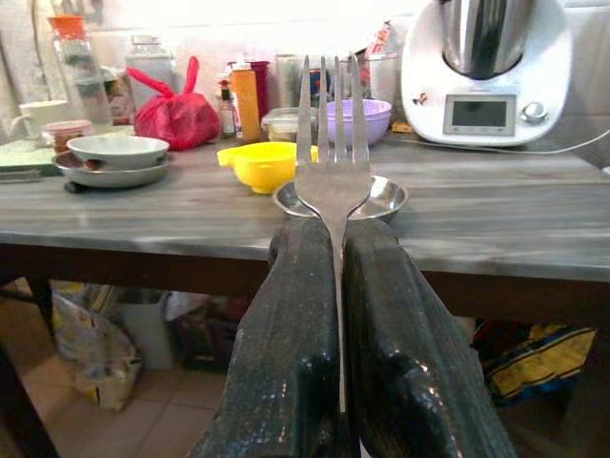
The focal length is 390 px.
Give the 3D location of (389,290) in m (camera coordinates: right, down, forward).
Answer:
(0.015, 0.012, 0.066)

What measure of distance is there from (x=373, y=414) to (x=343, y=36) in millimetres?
1004

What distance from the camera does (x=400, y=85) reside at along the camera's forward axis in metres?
0.850

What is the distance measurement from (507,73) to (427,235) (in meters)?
0.479

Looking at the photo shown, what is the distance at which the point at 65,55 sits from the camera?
0.878m

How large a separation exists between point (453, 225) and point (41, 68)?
1.134 meters

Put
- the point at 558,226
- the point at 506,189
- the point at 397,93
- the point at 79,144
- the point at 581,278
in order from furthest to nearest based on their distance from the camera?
1. the point at 397,93
2. the point at 79,144
3. the point at 506,189
4. the point at 558,226
5. the point at 581,278

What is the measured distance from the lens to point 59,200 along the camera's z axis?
1.988 ft

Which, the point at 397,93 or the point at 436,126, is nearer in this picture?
the point at 436,126

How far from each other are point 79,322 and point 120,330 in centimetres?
11.8

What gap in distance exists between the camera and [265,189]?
0.557m

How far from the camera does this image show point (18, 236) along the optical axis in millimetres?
489

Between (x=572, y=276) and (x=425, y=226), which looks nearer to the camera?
(x=572, y=276)

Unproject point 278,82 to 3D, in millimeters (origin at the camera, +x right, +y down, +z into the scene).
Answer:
(-56, -341, 941)

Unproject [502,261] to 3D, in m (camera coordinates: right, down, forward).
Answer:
(0.197, 0.038, 0.377)

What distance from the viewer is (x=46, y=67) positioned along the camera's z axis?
1.040m

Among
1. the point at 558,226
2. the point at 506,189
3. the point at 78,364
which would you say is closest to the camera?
the point at 558,226

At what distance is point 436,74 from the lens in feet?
2.494

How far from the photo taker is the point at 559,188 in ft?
1.804

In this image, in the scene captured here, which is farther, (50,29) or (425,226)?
(50,29)

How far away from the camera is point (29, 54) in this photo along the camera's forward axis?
1.026 meters

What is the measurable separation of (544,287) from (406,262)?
369 mm

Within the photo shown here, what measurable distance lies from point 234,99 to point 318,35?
0.301m
